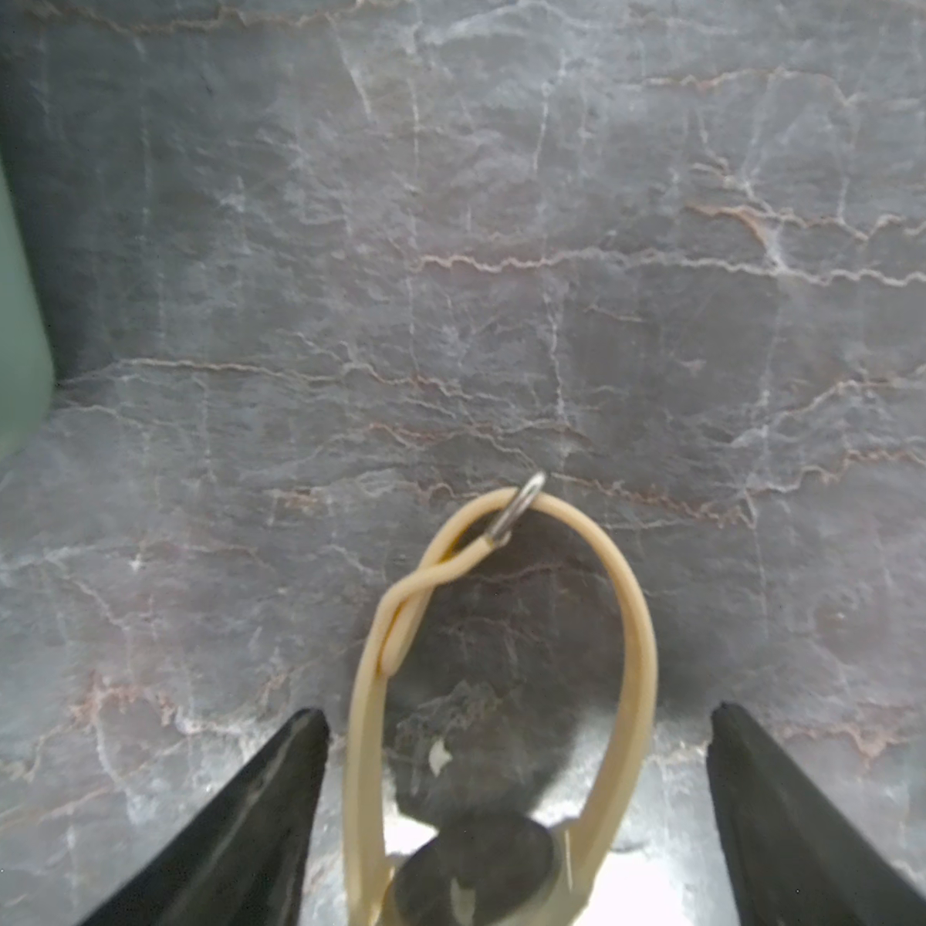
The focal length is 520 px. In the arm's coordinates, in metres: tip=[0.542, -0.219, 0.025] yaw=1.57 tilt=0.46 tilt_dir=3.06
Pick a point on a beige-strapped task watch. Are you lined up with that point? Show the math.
Beige-strapped task watch: pixel (644, 666)
Where the gripper would land: (513, 715)
Offset right in the image ~ 0.025 m
Offset up in the image ~ 0.011 m
Image right, in the arm's axes = (cos(yaw), sin(yaw)) = (cos(1.57), sin(1.57)) = (0.001, 1.000)
Image up, in the arm's axes = (-sin(yaw), cos(yaw)) = (-1.000, 0.001)
Move = offset right * image right + offset up * image up = 0.025 * (0.001, 1.000) + 0.011 * (-1.000, 0.001) = (-0.011, 0.025) m
Target = tip + move = (0.542, -0.219) + (-0.011, 0.025) = (0.531, -0.194) m
Length of the move = sqrt((-0.011)**2 + 0.025**2) = 0.027 m
Lined up (within 0.02 m)? 0.027 >= 0.02, so no
